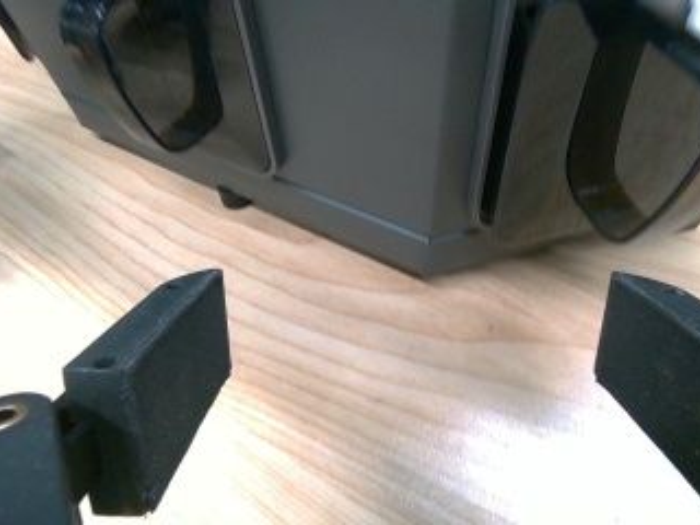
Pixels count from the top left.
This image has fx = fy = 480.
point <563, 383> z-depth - 10.0 centimeters
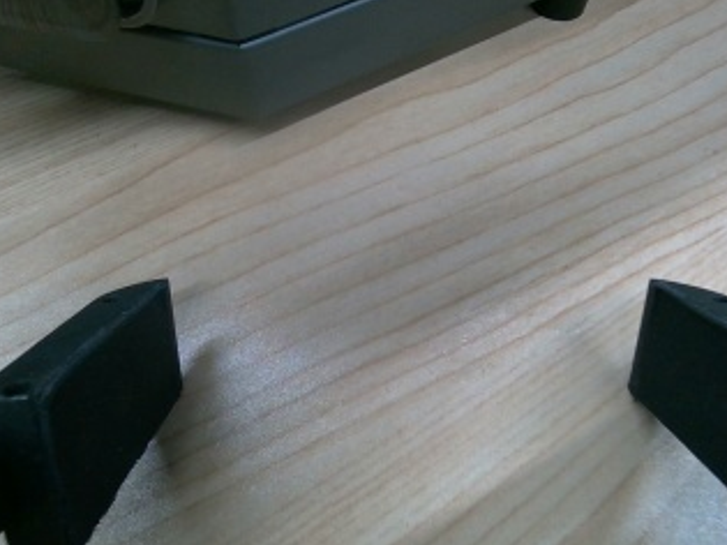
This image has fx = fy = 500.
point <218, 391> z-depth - 12.4 centimeters
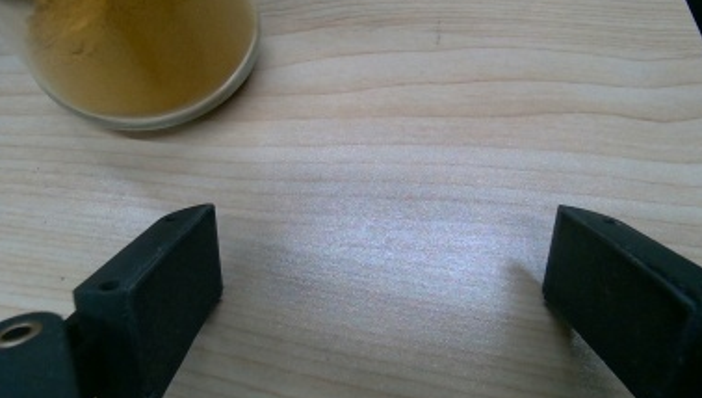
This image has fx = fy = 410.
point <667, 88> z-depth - 8.2 centimeters
